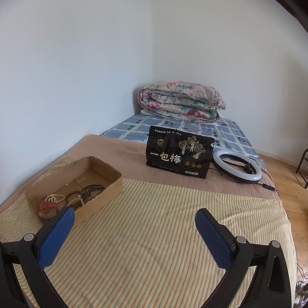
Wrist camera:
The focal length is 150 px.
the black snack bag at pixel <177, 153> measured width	15.0 centimeters
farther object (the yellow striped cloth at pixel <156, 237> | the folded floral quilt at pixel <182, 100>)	the folded floral quilt
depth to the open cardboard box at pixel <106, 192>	36.6 centimeters
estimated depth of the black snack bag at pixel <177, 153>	49.5 centimeters
